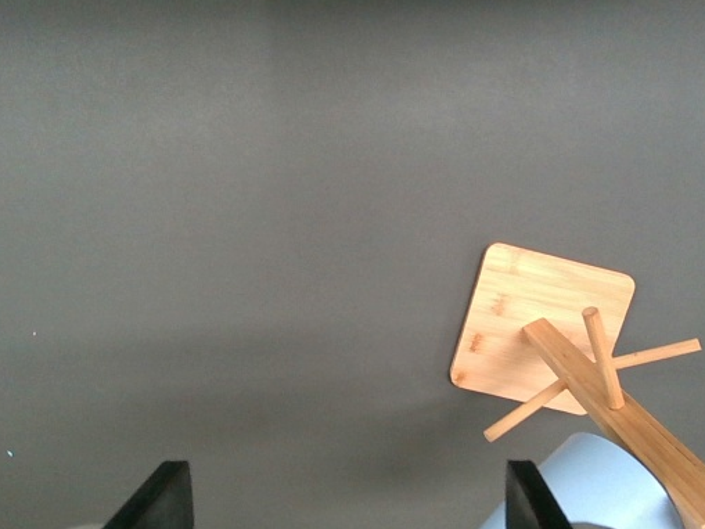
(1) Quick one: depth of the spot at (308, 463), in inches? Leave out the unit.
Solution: 24
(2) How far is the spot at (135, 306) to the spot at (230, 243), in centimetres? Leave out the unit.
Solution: 13
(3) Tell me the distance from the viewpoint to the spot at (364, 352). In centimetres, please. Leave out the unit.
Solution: 58
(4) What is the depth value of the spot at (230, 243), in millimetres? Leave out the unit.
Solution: 566
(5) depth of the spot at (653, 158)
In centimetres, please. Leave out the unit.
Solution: 53
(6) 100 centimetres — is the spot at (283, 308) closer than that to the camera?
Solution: Yes.
